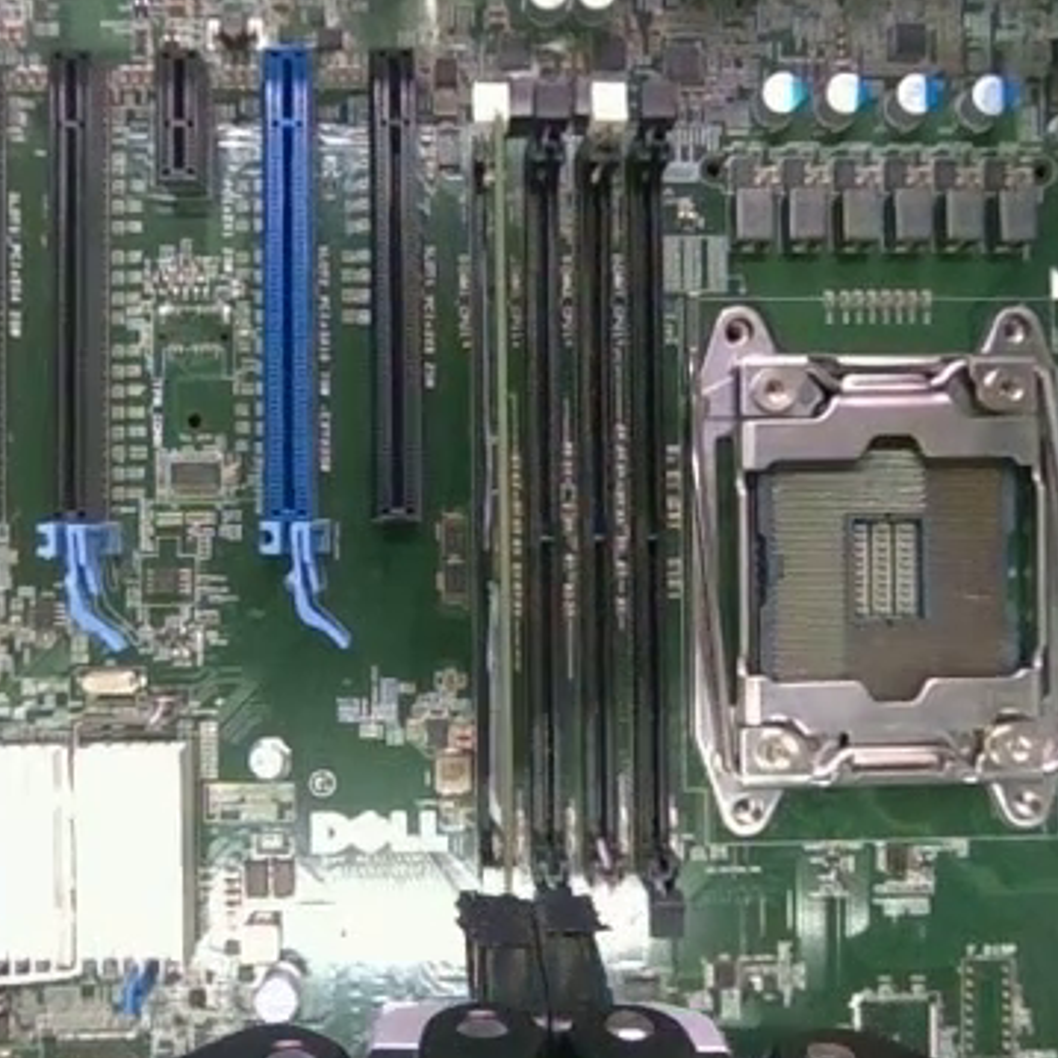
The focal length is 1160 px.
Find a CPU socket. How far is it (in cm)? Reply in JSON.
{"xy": [894, 608], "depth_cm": 22.9}
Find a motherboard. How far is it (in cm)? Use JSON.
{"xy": [590, 355], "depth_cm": 23.0}
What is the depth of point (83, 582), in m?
0.22
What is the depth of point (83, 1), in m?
0.23
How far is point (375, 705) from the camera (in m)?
0.23
